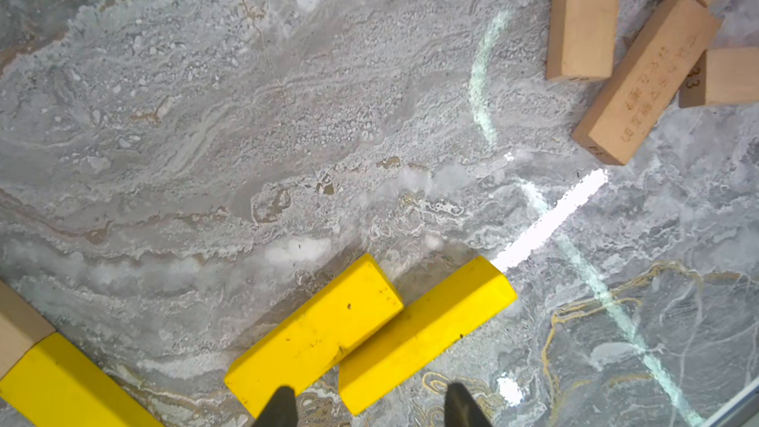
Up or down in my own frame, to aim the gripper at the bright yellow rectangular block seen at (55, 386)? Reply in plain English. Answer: Move the gripper down.
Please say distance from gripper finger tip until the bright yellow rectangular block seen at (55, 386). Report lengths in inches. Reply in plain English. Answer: roughly 6.7 inches
